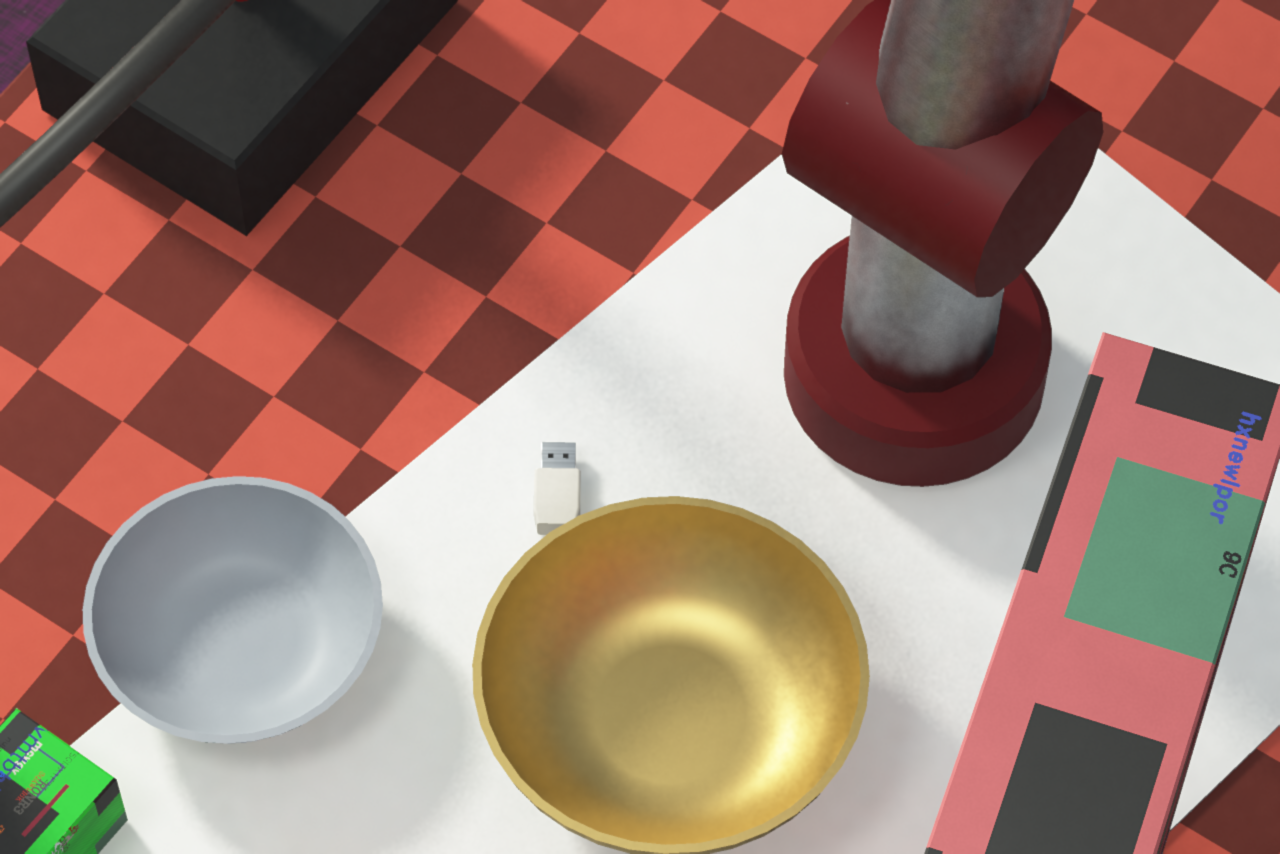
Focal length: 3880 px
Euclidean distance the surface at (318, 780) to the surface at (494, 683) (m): 0.07
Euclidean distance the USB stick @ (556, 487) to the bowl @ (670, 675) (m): 0.08
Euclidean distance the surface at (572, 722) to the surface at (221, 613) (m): 0.13
